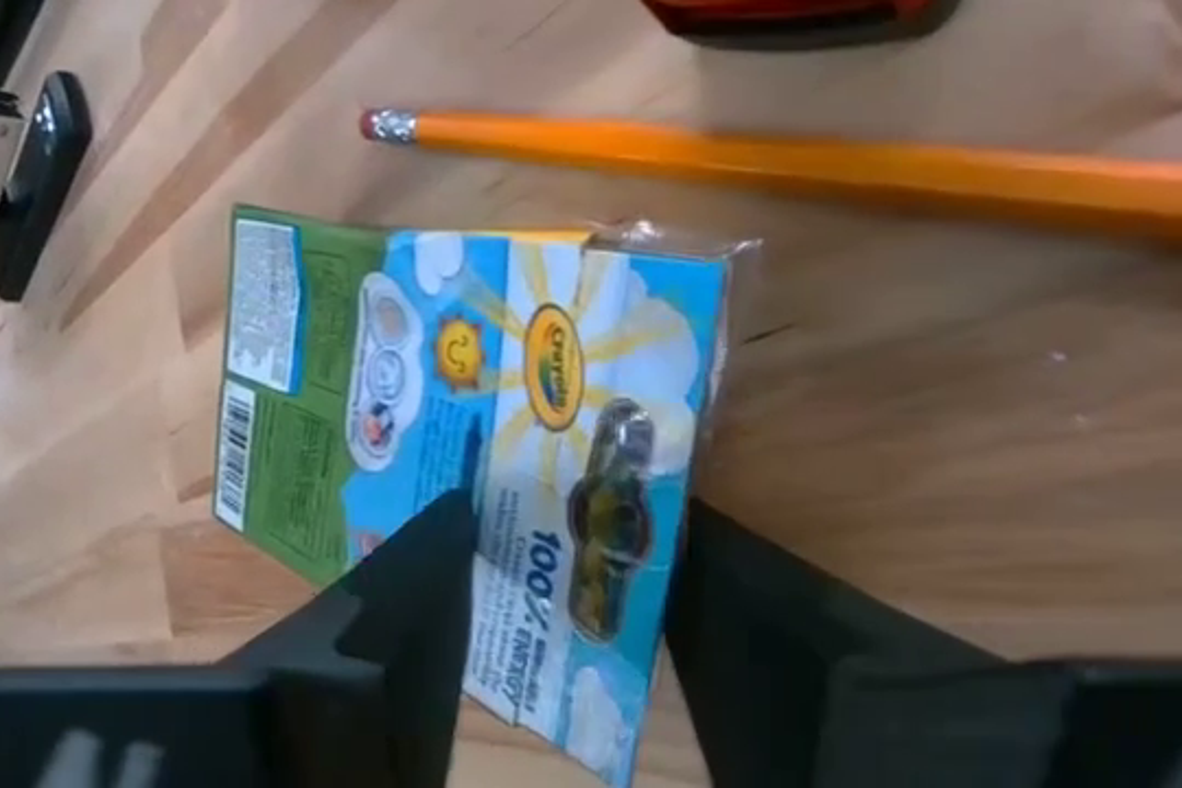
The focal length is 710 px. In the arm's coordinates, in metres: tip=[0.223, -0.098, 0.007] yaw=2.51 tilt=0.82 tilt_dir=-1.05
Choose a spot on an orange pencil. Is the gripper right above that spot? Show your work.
Orange pencil: pixel (1067, 193)
Going straight down, the gripper lands at: (571, 514)
Error right in the picture ≈ 0.057 m
Error up in the picture ≈ 0.044 m
Picture right, in the arm's axes = (cos(yaw), sin(yaw)) = (cos(2.51), sin(2.51)) = (-0.807, 0.590)
Picture up, in the arm's axes = (-sin(yaw), cos(yaw)) = (-0.590, -0.807)
Move = error right × picture right + error up × picture up = 0.057 × (-0.807, 0.590) + 0.044 × (-0.590, -0.807) = (-0.072, -0.002) m
Target = tip + move = (0.223, -0.098) + (-0.072, -0.002) = (0.151, -0.100) m
Length of the move = √((-0.072)² + (-0.002)²) = 0.072 m
Lined up (within 0.02 m)? 0.072 ≥ 0.02, so no
